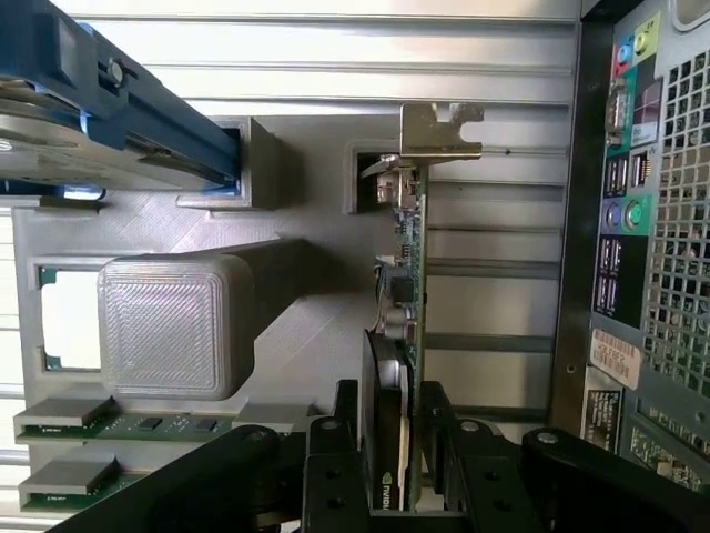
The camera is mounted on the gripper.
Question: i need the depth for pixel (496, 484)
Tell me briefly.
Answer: Roughly 8.0 centimetres from the viewpoint.

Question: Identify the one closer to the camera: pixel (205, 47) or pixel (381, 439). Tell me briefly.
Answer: Closer: pixel (381, 439)

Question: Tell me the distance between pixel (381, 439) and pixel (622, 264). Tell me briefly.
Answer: My estimate is 12.6 centimetres.

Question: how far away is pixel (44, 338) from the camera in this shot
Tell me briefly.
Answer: About 21.9 centimetres.

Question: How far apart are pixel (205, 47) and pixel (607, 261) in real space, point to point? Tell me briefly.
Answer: It comes to 22.3 centimetres.

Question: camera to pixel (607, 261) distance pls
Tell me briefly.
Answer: 19.7 centimetres or so.

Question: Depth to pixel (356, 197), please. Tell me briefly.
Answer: Estimated at 18.4 centimetres.

